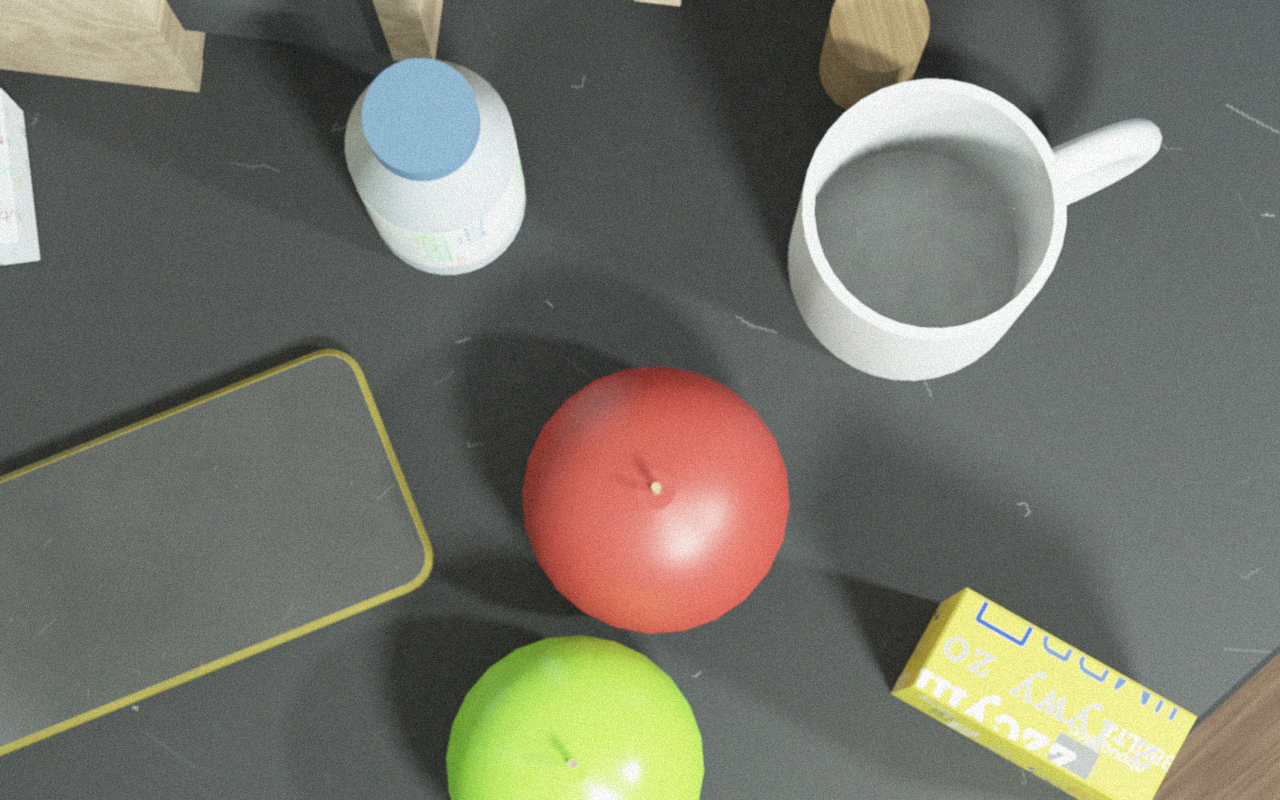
Prompt: I want to know how far the bottle at (437, 165) is from the camera.
Response: 91.4 cm

Prompt: What distance separates the box at (1041, 702) from the camera?
Response: 94.6 cm

Prompt: how far apart the cylinder at (871, 47) and the box at (1041, 702)
Response: 18.7 cm

Prompt: What's the camera depth reading for the mug at (938, 223)?
Response: 104.0 cm

Prompt: depth from camera for the spot at (345, 659)
Response: 103.1 cm

